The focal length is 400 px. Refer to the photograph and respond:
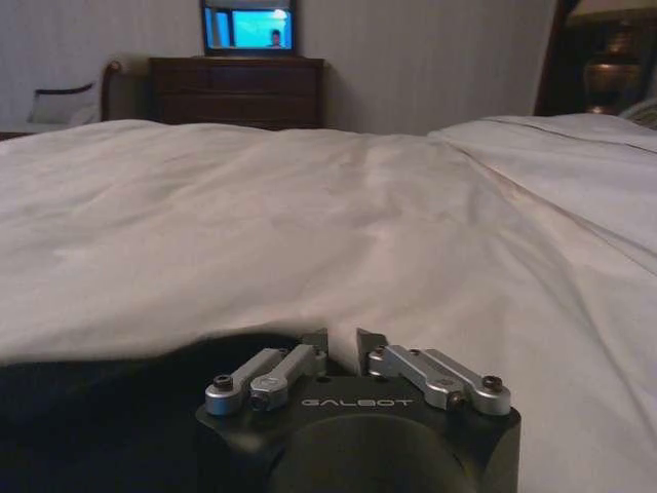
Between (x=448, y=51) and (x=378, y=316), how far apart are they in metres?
3.087

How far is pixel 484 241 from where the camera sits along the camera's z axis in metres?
0.421

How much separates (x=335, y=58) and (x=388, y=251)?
2914 millimetres

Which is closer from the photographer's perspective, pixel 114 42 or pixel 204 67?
pixel 204 67

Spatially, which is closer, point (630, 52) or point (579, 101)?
point (630, 52)

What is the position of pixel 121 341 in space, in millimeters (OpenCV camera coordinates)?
(-135, 62, 265)

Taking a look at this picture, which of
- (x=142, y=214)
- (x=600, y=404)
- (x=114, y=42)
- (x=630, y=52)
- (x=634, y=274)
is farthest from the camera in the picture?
(x=114, y=42)

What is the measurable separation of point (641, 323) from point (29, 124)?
3825 millimetres

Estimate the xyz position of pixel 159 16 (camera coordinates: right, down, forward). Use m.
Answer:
(-1.207, -1.699, 2.913)

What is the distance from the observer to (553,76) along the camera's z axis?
2751 millimetres

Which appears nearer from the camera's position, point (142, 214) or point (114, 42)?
point (142, 214)

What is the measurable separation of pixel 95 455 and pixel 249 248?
22.6 cm

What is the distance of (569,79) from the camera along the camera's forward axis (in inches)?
105.83

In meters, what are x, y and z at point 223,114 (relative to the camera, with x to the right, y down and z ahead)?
(-0.680, -0.905, 2.696)

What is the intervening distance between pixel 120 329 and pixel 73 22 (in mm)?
3646

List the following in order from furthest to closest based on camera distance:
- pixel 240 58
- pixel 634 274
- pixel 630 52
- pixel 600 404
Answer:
pixel 240 58 > pixel 630 52 > pixel 634 274 > pixel 600 404

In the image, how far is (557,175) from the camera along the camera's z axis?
56.8cm

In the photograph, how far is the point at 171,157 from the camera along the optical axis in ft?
2.533

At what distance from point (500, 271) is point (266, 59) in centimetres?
255.8

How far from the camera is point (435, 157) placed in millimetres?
784

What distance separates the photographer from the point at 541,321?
30.4 centimetres

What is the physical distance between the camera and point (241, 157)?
82.5 centimetres

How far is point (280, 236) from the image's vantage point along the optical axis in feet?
1.366
